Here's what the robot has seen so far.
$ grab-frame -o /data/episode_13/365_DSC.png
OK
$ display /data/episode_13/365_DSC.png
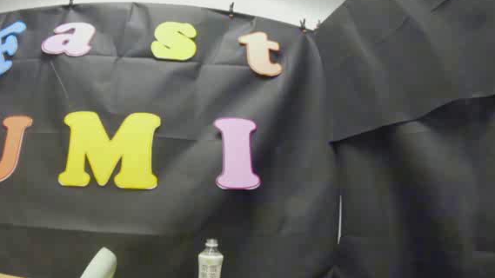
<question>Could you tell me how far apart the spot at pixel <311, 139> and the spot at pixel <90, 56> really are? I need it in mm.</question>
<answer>991 millimeters</answer>
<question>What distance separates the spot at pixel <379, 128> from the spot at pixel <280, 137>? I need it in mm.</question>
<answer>405 millimeters</answer>
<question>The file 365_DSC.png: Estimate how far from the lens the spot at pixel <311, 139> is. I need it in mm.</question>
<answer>1152 millimeters</answer>
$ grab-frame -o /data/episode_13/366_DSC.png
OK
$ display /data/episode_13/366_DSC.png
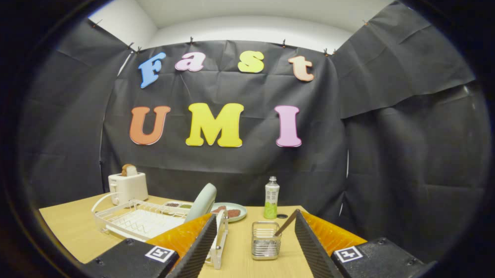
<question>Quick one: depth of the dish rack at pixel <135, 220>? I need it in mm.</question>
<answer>408 millimeters</answer>
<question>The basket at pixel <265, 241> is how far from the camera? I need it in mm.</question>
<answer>304 millimeters</answer>
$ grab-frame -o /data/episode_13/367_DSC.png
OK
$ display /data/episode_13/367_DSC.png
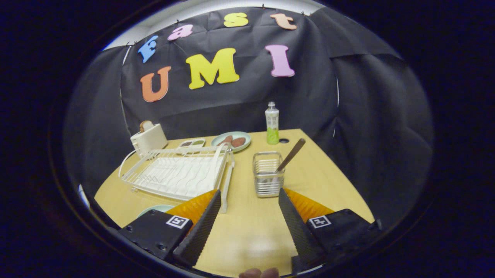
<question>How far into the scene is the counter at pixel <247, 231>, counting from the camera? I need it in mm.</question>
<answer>189 millimeters</answer>
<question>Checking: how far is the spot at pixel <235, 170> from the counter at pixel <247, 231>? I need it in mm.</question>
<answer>256 millimeters</answer>
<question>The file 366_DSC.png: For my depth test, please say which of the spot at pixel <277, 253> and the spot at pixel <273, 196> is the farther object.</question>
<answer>The spot at pixel <273, 196></answer>
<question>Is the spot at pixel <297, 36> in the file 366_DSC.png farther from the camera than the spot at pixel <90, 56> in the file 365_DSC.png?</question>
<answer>Yes</answer>
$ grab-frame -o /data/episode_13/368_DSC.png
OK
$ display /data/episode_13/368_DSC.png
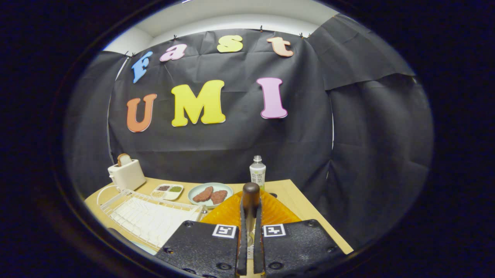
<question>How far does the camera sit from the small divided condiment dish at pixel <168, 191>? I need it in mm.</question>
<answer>467 millimeters</answer>
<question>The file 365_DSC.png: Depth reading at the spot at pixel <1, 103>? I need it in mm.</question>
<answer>784 millimeters</answer>
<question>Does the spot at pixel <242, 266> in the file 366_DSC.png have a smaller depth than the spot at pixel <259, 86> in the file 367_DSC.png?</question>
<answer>Yes</answer>
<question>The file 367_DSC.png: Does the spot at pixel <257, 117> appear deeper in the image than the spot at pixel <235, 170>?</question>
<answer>Yes</answer>
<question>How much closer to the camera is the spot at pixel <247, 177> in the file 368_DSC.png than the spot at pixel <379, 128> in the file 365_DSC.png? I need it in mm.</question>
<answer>184 millimeters</answer>
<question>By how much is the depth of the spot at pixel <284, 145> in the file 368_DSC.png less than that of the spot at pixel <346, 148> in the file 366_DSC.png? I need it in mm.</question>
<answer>181 millimeters</answer>
